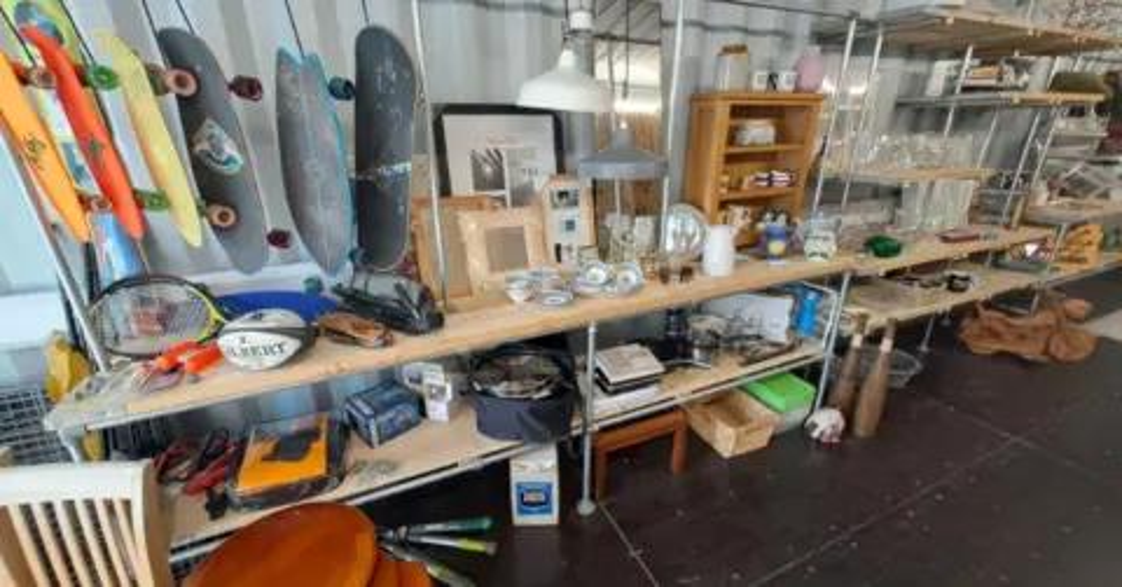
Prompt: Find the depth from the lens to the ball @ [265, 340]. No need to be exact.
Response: about 147 cm

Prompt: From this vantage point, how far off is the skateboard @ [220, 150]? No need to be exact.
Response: about 158 cm

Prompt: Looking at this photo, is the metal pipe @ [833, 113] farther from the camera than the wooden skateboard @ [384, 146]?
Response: yes

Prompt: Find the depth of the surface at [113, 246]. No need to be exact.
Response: about 166 cm

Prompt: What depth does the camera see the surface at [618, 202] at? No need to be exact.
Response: about 232 cm

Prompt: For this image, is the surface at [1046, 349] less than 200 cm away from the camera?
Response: no

